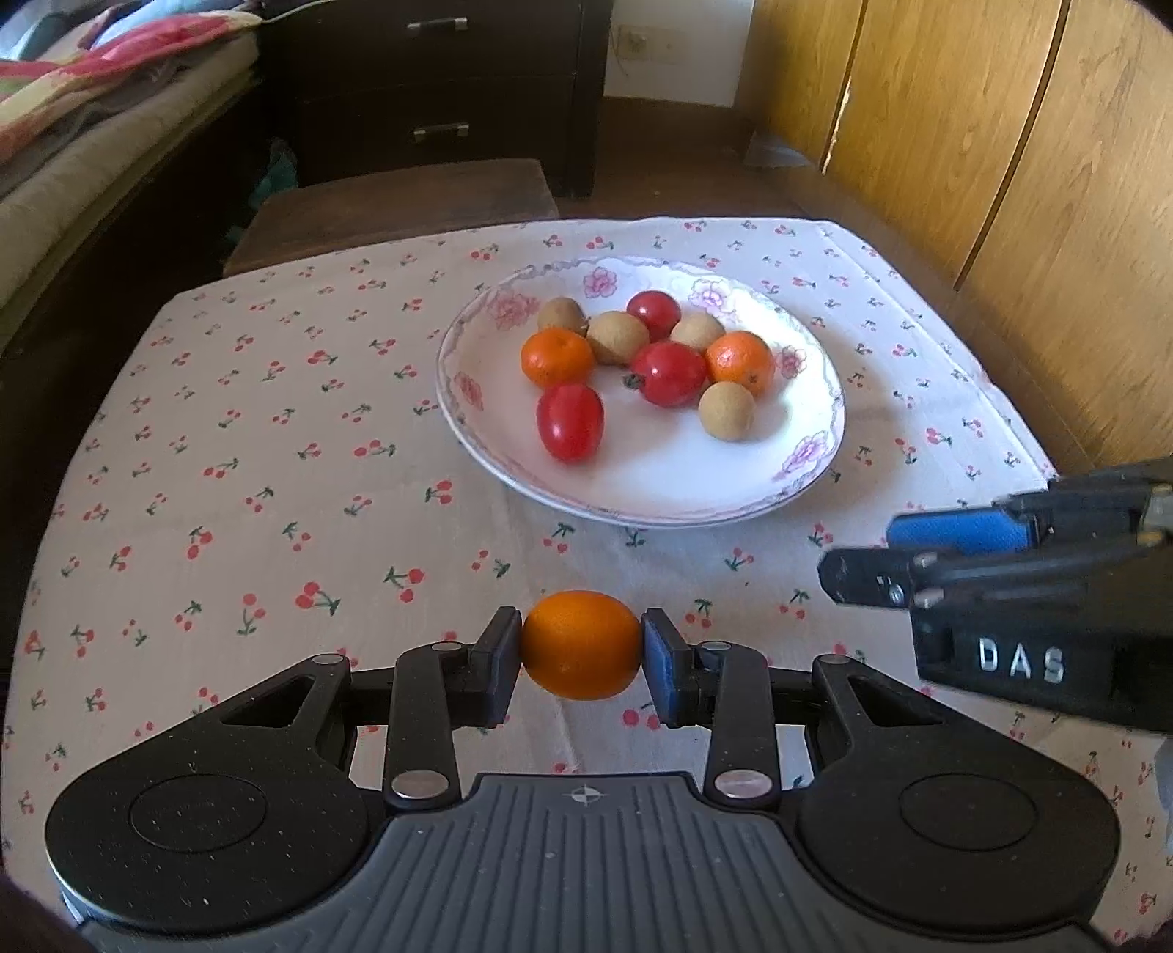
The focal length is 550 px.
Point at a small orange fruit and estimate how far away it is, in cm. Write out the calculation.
Position in the image: (556, 355)
Edges: (520, 361), (592, 352)
Span in pixels = √((592 − 520)² + (361 − 352)²) = 73 px
Actual span ≈ 3.3 cm
Depth = focal length × actual span ÷ span in pixels = 550 × 3.3 ÷ 73 = 24.9 cm
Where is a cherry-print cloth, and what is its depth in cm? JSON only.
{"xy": [270, 494], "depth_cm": 21.5}
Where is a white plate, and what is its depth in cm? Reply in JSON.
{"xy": [657, 471], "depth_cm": 23.0}
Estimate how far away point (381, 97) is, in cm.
65.8
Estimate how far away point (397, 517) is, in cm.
21.4
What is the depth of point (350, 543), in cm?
20.5
